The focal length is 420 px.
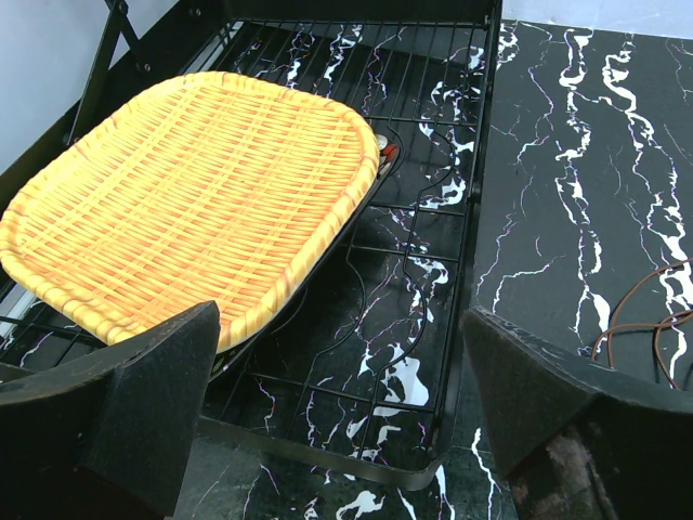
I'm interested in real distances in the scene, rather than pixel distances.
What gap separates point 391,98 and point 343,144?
139mm

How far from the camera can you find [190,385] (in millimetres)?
121

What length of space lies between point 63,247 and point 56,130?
0.307ft

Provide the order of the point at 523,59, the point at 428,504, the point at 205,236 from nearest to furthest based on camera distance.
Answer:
the point at 428,504 → the point at 205,236 → the point at 523,59

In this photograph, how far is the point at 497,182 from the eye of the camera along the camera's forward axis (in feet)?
1.029

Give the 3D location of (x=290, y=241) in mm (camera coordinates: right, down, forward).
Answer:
(-31, -12, 228)

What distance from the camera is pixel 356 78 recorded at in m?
0.389

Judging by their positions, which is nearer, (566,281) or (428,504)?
(428,504)

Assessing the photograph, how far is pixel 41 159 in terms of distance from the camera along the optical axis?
10.74 inches

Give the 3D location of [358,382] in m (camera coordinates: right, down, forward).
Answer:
(0.006, 0.065, 0.232)

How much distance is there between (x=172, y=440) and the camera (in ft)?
0.361

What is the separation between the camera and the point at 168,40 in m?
0.365

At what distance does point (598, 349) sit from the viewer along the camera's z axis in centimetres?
23.9

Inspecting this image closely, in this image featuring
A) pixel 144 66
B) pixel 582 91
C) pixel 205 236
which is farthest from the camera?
pixel 582 91

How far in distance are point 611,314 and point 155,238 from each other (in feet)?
0.905

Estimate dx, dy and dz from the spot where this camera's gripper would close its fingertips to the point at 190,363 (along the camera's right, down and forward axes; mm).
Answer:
(-43, 9, -29)

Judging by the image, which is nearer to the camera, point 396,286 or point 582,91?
point 396,286

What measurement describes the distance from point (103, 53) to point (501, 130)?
1.006 ft

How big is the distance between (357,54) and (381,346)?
0.302 metres

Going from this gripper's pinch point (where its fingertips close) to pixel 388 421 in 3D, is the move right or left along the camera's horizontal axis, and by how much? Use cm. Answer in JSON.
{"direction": "right", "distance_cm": 2.3}

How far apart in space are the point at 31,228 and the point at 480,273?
10.80 inches

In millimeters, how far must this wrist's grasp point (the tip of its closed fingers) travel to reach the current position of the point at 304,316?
109

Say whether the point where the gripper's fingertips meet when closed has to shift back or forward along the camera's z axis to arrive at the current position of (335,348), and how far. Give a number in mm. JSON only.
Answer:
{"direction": "forward", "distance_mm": 94}

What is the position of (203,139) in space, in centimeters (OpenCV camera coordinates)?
(-10.0, -8.6, 29.0)

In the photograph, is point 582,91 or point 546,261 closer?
point 546,261

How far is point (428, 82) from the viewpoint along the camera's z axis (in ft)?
1.255

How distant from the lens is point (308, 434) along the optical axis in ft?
0.712
